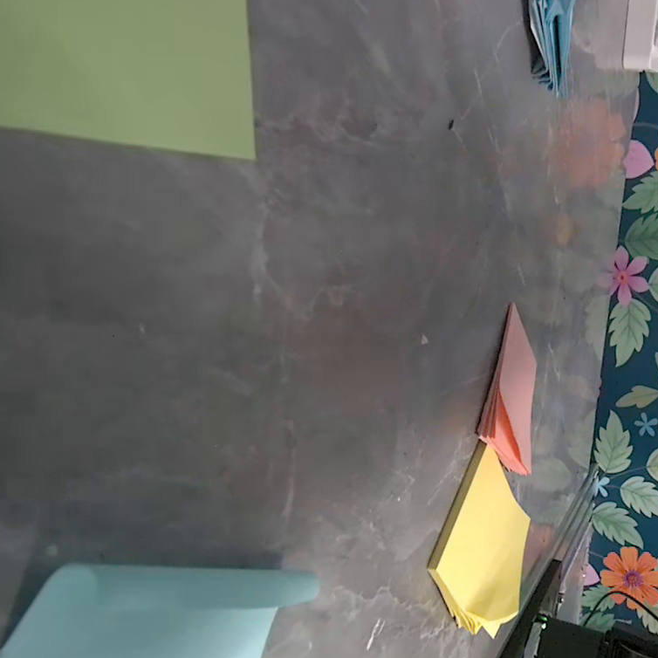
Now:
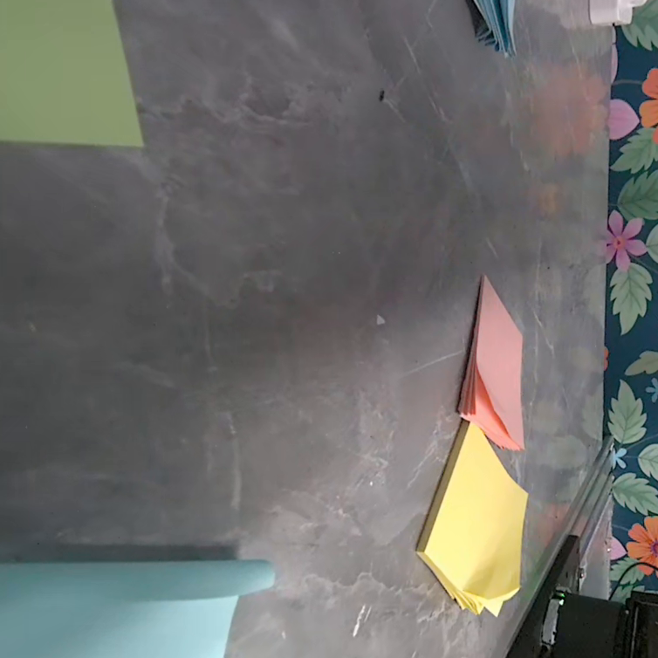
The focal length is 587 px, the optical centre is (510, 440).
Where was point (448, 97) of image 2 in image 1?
[503, 129]
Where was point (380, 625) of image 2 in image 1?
[390, 639]
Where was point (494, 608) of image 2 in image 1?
[491, 630]
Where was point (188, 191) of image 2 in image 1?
[286, 205]
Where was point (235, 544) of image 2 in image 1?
[280, 552]
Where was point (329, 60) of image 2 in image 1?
[413, 88]
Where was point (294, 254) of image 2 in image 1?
[363, 272]
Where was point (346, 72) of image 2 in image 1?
[425, 100]
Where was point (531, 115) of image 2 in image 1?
[566, 151]
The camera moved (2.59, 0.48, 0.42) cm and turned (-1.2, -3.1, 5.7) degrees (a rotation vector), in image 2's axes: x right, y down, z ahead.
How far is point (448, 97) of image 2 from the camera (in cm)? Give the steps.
Same point in image 1: (503, 129)
Lens distortion: small, but non-square pixels can throw off triangulation
Estimated depth ≈ 26.7 cm
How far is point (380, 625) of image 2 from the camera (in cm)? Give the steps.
Same point in image 1: (390, 639)
Lens distortion: small, but non-square pixels can throw off triangulation
Estimated depth ≈ 25.2 cm
